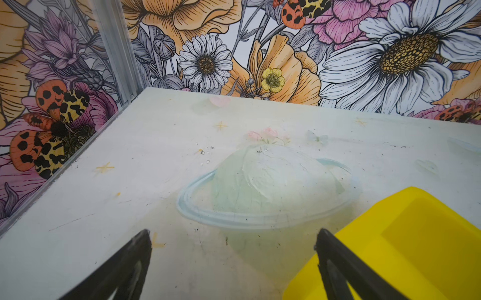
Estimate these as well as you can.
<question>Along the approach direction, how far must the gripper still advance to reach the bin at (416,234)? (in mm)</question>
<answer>Along where the gripper points, the separation between its tips and the bin at (416,234) is 52 millimetres.</answer>
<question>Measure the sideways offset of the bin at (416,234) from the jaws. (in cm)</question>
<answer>The sideways correction needed to align the end effector with the bin at (416,234) is 18.6 centimetres to the right.</answer>
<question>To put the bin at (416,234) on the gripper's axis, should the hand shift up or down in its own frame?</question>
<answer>In the gripper frame, the vertical direction toward the bin at (416,234) is down.</answer>
